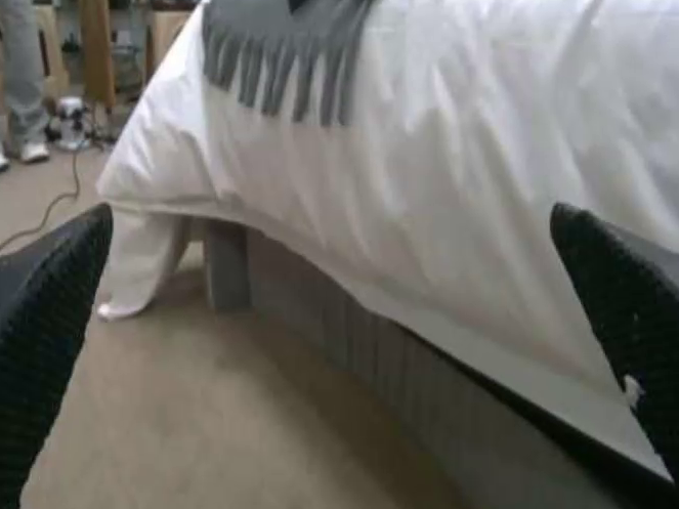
Which one's further back, pixel [332, 70] or pixel [576, 182]?

pixel [332, 70]

Of pixel [351, 496] and pixel [624, 110], which has the smaller depth?

pixel [624, 110]

What's the z-distance of pixel [200, 151] from the camera? Measure in mm. Number only.

918

How far away does pixel [119, 69] sit from the point where this was shot? Measure in mm. Number only.

3053

What's the distance to pixel [453, 36] from the camera position? Measure in mm. Number only.

546

